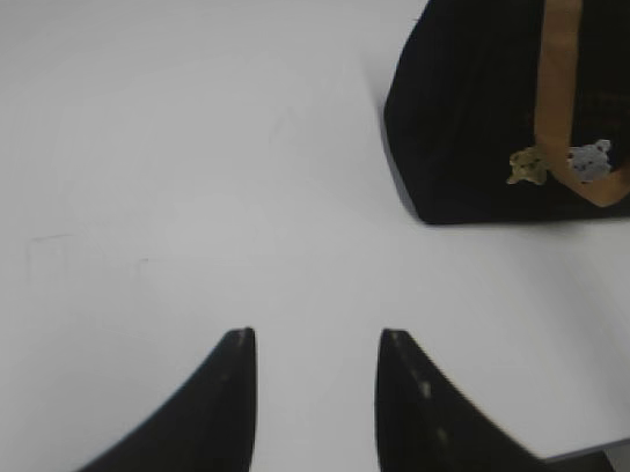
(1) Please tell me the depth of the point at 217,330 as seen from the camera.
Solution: About 30.1 centimeters
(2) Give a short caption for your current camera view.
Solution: Gripper over a white tabletop near a black bag
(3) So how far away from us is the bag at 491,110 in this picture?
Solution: About 31.6 centimeters
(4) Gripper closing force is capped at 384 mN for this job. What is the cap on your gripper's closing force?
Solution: My gripper's closing force is capped at 384 mN.
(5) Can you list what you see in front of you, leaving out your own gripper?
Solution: black bag, tan strap, two small bear-shaped charms, white surface
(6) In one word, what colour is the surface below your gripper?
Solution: White
